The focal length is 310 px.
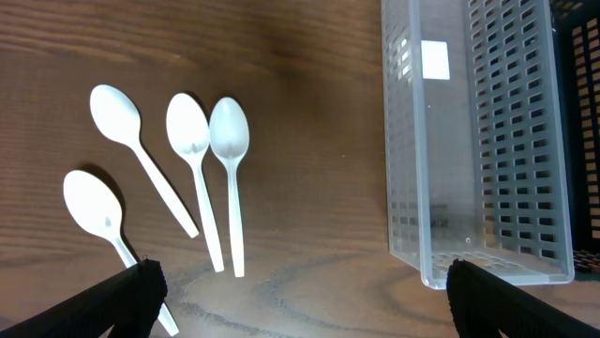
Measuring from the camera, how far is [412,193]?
0.25 metres

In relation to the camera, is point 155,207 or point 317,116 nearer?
point 155,207

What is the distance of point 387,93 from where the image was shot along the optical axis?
1.063 ft

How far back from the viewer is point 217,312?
0.28 metres

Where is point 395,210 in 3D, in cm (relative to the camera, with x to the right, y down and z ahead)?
(8.8, 4.0, 29.8)

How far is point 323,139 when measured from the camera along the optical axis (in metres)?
0.32

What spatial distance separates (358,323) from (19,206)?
329mm

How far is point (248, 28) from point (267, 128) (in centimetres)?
10.8

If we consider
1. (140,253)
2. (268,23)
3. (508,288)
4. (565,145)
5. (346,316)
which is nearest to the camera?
(508,288)

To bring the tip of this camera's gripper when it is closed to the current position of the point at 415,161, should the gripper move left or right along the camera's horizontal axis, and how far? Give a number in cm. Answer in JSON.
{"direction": "right", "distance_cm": 9.1}

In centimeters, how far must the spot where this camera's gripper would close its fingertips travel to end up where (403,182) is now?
20.1

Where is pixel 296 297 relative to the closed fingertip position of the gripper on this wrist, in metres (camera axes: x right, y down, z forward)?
(-0.007, 0.090, 0.200)

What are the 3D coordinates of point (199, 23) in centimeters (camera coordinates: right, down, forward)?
(-10.8, -14.8, 30.9)

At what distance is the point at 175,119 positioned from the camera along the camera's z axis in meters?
0.29

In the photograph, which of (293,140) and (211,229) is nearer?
(211,229)

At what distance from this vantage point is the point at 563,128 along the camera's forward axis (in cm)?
34.9

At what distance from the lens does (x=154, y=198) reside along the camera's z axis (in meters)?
0.28

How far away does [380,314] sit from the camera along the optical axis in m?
0.31

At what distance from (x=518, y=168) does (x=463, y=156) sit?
6.0 cm

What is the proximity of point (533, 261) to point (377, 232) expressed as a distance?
13.9 cm

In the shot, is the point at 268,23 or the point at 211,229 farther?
the point at 268,23

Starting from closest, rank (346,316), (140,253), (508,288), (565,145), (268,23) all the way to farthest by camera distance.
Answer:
(508,288) → (140,253) → (346,316) → (268,23) → (565,145)

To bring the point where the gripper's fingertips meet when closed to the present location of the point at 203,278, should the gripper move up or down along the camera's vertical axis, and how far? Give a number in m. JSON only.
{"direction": "down", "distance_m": 0.068}

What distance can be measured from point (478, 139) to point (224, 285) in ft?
1.02

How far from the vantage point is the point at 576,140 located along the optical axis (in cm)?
33.8

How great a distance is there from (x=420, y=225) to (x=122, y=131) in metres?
0.28

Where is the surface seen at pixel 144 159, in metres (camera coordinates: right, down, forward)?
(-0.150, -0.010, 0.285)
